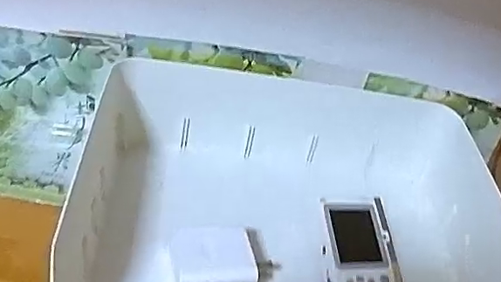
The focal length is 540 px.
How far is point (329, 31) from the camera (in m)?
0.434
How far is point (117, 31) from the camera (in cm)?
43.6
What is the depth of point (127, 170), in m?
0.451
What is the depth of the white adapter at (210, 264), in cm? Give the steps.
Physical span ≈ 6.0 cm
Edges: (170, 264), (260, 264)
Apparent span = 260 − 170 = 90 px
Distance from the camera = focal length × physical span ÷ apparent span = 540 × 6.0 ÷ 90 = 36.0 cm
